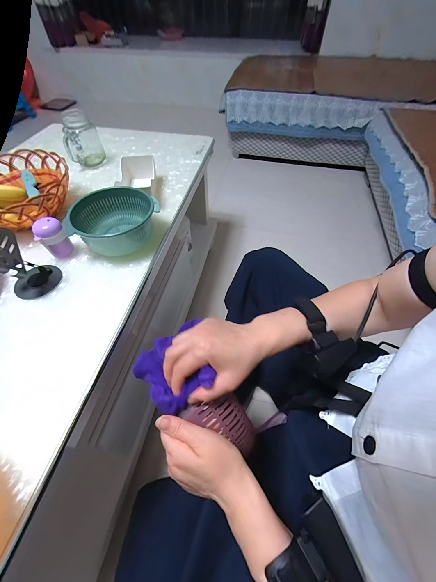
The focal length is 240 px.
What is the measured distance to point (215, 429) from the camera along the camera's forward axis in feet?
1.025

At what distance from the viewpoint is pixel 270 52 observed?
1.630m

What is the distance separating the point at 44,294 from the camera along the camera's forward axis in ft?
1.476

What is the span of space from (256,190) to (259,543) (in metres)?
1.647

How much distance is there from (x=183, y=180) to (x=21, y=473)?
0.666 m

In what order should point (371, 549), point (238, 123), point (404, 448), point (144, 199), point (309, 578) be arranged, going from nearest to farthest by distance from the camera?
point (404, 448) < point (309, 578) < point (371, 549) < point (144, 199) < point (238, 123)

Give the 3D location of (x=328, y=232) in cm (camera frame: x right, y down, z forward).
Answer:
(61.7, -33.2, 132.9)

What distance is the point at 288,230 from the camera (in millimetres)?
1559

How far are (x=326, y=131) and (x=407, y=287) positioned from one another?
4.620ft

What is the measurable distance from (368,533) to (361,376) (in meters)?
0.164

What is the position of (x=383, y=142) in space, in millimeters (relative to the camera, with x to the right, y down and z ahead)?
(690, -622, 972)

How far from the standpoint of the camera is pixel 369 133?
1.126 m

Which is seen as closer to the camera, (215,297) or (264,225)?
(215,297)

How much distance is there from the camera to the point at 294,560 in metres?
0.229

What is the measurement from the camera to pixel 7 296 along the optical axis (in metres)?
0.445

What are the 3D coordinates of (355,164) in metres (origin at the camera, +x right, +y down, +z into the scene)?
(0.839, -0.773, 1.433)

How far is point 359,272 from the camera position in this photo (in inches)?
46.12

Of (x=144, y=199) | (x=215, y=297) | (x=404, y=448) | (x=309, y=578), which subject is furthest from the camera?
(x=215, y=297)

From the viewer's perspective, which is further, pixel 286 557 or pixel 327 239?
pixel 327 239

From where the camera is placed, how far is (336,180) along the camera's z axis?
1.486 metres

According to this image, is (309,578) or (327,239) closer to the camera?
(309,578)

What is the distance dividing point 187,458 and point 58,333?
0.303m

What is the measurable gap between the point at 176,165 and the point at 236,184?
0.945 meters
